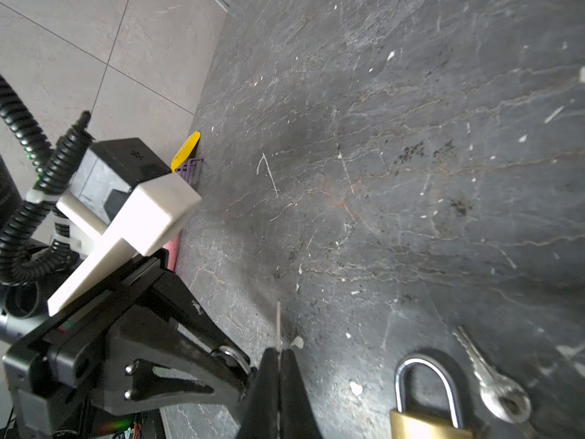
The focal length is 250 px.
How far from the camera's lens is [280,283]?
0.712 ft

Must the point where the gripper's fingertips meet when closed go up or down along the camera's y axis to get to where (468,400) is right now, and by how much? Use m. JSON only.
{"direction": "down", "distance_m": 0.025}

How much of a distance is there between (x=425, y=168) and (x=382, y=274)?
0.066 meters

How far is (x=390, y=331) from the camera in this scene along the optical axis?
0.472ft

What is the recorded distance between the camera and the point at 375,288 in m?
0.157

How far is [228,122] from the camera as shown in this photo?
393mm

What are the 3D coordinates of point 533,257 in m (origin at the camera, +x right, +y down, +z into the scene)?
(0.103, 0.015, 0.112)

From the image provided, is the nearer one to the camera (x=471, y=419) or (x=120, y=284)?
(x=471, y=419)

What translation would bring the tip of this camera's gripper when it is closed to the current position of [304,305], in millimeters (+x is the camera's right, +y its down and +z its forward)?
(15, 12, 98)

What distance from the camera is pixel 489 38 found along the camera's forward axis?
146 millimetres

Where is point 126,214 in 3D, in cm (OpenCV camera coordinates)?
(-7.3, -0.2, 10.4)

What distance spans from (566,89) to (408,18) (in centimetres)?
11.7

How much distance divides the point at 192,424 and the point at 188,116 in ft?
1.988

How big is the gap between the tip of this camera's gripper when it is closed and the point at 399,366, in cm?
7.9

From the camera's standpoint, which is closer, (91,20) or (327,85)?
(327,85)

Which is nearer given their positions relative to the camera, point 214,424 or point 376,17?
point 376,17

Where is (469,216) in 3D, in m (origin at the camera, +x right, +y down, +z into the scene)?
(0.091, -0.001, 0.132)

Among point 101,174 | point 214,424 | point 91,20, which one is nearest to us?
point 101,174

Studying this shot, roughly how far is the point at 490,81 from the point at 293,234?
15.8cm

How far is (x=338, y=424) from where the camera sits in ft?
0.498

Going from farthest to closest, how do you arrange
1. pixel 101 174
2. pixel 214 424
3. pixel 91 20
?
pixel 91 20 > pixel 214 424 > pixel 101 174

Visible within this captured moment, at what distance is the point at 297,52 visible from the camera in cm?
29.1

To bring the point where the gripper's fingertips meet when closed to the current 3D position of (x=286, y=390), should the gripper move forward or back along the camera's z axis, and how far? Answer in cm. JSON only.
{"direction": "back", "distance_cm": 2.2}

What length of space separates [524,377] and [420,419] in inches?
1.81

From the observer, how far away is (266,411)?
64 mm

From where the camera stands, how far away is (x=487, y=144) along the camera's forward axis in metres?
0.134
